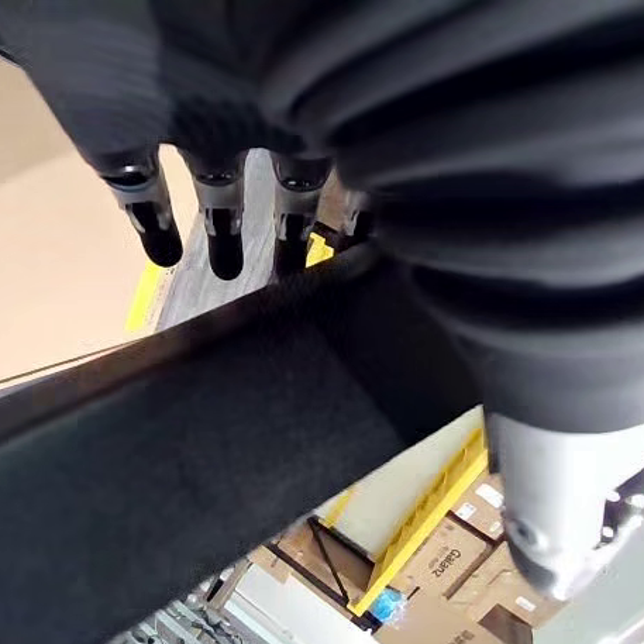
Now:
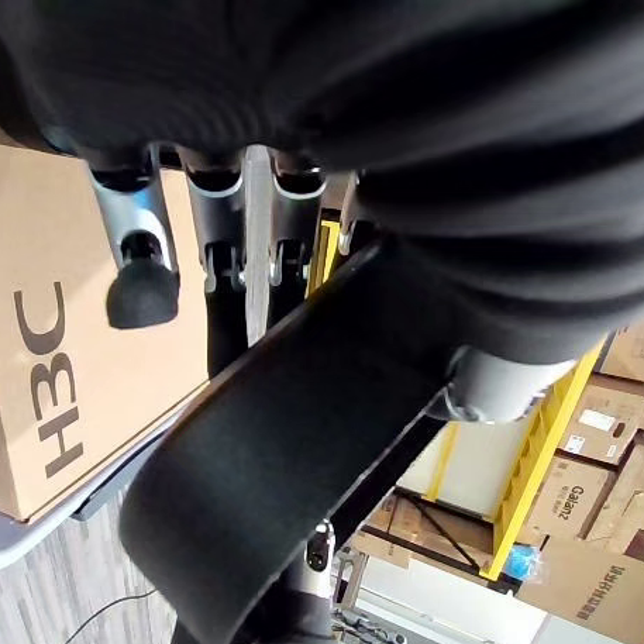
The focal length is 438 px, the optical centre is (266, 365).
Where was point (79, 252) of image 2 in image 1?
out of view
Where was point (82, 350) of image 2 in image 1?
out of view
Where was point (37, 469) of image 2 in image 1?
out of view
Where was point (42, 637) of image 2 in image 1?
out of view
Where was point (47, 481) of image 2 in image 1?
out of view
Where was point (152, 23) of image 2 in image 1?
on the gripper
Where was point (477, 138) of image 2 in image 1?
on the gripper
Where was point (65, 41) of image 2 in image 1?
on the gripper
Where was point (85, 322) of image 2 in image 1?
out of view
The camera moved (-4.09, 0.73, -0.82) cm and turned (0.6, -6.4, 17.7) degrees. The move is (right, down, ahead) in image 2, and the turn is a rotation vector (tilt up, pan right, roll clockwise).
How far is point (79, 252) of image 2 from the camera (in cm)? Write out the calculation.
Match in image 1: out of view, so can't triangulate
Depth by eye ~ 32.1 cm
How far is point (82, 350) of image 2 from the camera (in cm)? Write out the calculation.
Match in image 1: out of view, so can't triangulate
Depth by eye ~ 35.5 cm
